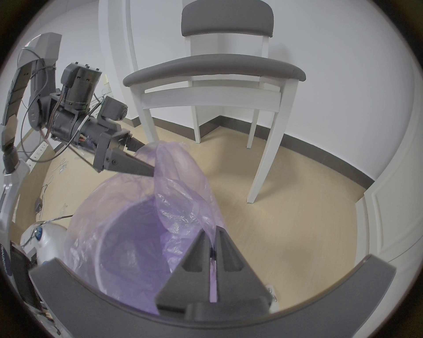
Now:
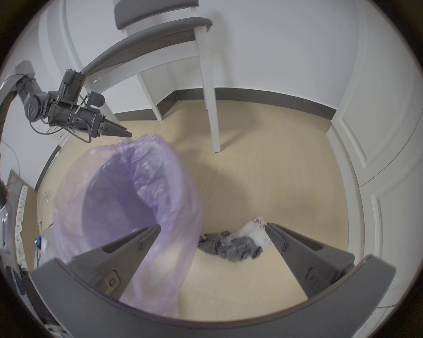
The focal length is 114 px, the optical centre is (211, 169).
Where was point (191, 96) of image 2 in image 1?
[233, 126]
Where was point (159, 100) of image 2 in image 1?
[203, 122]
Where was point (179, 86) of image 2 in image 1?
[226, 112]
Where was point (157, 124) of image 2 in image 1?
[194, 146]
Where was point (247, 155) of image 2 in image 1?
[278, 214]
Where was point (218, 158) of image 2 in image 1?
[249, 210]
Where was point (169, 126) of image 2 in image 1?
[206, 152]
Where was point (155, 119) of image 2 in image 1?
[194, 139]
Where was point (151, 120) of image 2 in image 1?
[188, 139]
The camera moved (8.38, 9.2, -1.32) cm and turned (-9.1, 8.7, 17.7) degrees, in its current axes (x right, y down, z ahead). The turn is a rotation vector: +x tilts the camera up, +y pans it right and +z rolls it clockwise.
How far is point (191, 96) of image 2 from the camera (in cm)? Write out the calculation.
Match in image 1: (233, 126)
Lens distortion: too large to triangulate
Depth ≈ 78.0 cm
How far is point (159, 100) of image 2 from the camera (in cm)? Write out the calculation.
Match in image 1: (203, 122)
Lens distortion: too large to triangulate
Depth ≈ 64.8 cm
